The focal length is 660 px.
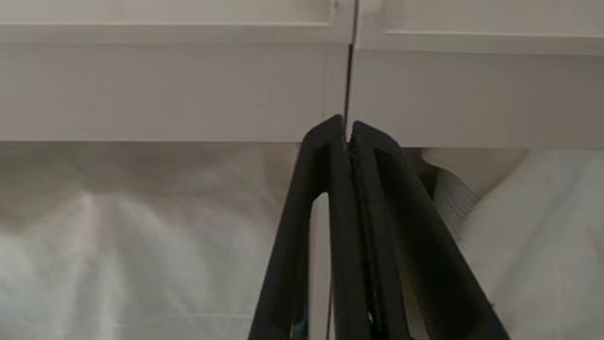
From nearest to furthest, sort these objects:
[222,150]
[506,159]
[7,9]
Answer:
[7,9], [506,159], [222,150]

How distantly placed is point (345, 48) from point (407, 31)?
41 mm

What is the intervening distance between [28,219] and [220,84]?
1.161 feet

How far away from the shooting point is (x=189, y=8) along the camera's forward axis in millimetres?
434

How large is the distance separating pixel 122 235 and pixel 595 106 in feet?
1.55

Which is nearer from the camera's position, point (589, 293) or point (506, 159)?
point (506, 159)

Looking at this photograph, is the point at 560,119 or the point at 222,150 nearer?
the point at 560,119

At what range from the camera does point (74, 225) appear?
69.3 cm

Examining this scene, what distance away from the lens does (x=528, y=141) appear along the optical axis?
488 millimetres

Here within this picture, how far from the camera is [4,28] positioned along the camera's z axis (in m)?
0.42

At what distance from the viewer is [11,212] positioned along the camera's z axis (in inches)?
27.52

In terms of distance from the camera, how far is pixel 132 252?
707 mm

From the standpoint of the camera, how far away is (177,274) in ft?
2.40

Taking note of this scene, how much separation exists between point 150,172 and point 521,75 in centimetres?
41.6

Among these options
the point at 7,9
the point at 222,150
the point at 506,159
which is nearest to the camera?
the point at 7,9

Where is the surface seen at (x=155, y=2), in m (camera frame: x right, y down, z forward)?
(-0.097, -0.112, 0.438)

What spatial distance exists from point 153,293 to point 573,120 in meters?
0.47

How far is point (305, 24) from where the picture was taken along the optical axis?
1.382 feet

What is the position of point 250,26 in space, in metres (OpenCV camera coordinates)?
(-0.033, -0.091, 0.421)

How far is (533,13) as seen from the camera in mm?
445

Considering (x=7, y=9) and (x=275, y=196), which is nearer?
(x=7, y=9)

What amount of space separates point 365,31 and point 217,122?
5.07 inches

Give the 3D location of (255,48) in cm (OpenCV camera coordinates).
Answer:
(-3.1, -8.0, 43.3)
